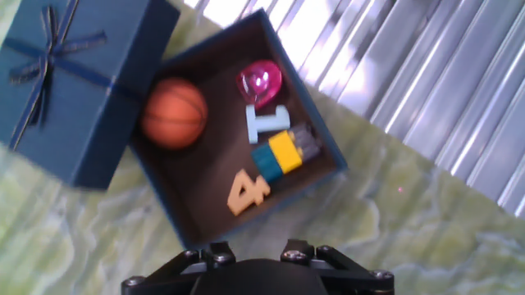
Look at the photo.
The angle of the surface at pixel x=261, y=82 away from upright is 77°.
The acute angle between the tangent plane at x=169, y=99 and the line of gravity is 74°.
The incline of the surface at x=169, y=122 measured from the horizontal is 18°.
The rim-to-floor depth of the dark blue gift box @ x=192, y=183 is 6 cm.
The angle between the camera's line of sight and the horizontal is 87°.
